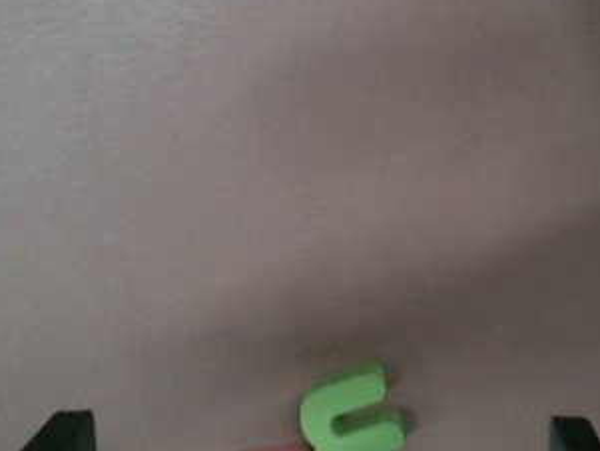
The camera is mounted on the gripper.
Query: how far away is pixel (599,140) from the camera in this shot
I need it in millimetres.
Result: Roughly 186 millimetres from the viewpoint.
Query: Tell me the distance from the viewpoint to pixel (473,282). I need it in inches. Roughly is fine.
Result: Maybe 8 inches.
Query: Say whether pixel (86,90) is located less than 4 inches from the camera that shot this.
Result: no
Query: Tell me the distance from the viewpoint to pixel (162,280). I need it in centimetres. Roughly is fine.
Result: Roughly 21 centimetres from the viewpoint.
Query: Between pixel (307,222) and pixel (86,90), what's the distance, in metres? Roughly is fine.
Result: Somewhere around 0.06 metres.
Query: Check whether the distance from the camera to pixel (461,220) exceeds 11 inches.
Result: no
